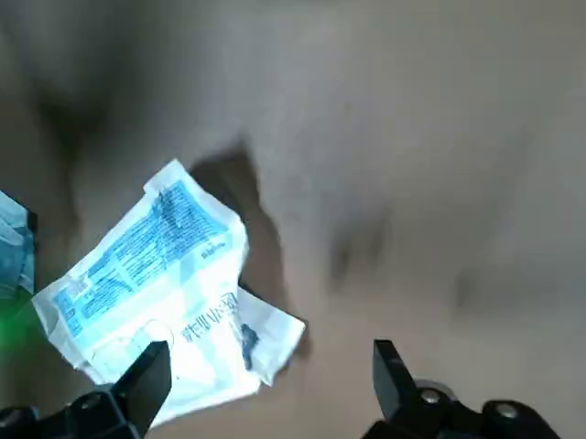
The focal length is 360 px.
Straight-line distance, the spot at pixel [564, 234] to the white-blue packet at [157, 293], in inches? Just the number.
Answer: 8.5
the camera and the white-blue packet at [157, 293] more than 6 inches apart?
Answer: yes
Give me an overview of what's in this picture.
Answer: A crumpled white and blue packet with printing on it lies on a plain brownish-grey surface. Part of another bluish item shows at the left edge. Two black gripper fingers reach in from the bottom.
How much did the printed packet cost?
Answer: Can't tell from the photo.
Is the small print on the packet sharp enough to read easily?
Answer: No, it's too blurry.
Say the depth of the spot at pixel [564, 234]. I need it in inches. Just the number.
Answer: 5.7
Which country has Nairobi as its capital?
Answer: Kenya
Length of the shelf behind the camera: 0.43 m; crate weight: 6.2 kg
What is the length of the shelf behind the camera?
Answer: The shelf behind the camera is 0.43 m long.
